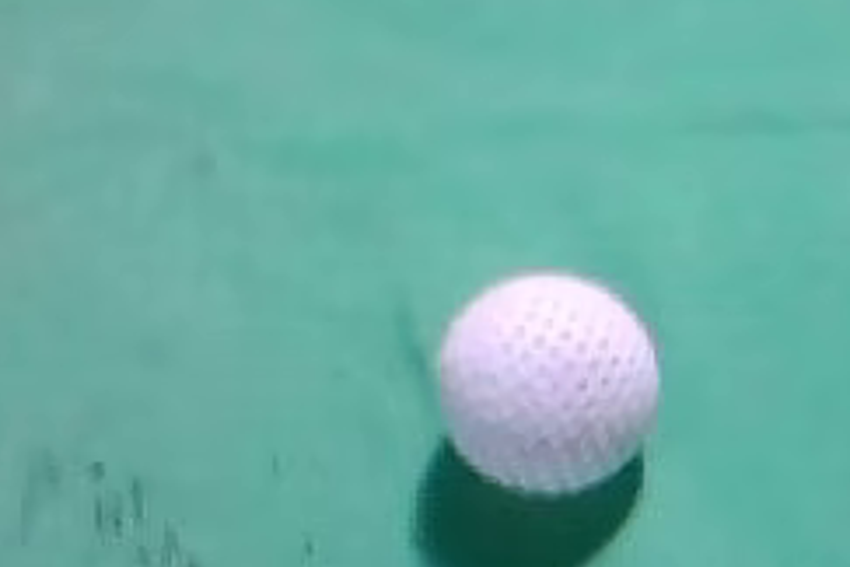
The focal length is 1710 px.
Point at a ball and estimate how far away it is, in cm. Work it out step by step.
Pixel: (547, 386)
Opposite edges: (438, 385), (659, 385)
Size in the image = 659 - 438 = 221 px
Actual size ~ 3.8 cm
Distance from the camera = focal length * actual size / size in the image = 1710 * 3.8 / 221 = 29.4 cm
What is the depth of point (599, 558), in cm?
31.2
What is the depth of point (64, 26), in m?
0.389
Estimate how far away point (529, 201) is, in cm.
35.3
